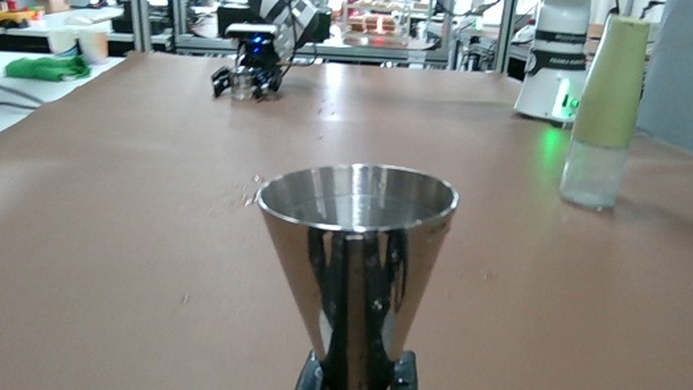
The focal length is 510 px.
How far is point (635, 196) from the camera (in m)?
0.716
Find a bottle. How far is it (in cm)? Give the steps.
Location: (605, 124)
Edges: (584, 205), (631, 19)
Size in the image = √((631 - 584)² + (205 - 19)²) = 192 px
Physical size ≈ 22.8 cm
Depth = focal length × physical size / size in the image = 510 × 22.8 / 192 = 60.6 cm
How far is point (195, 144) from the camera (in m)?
0.771
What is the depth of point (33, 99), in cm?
90.1
